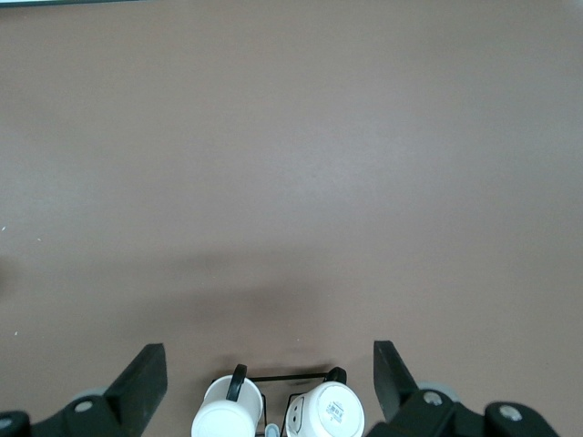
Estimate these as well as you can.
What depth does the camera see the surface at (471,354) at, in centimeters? 62.7 cm.
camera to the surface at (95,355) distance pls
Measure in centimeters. It's 62.4 cm away.
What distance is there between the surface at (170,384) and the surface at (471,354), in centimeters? About 54.2 cm.
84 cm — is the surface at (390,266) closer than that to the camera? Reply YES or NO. YES
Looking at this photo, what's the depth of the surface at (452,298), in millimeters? Roughly 620 mm from the viewpoint.
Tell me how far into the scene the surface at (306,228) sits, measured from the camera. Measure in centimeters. Looks like 61.1 cm.
